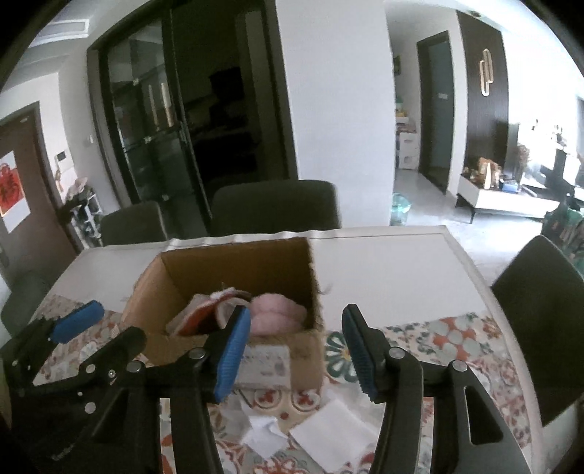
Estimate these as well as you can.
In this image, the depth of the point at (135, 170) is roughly 4.7 feet.
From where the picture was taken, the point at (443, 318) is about 1.0 feet away.
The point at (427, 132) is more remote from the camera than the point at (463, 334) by 7.5 feet.
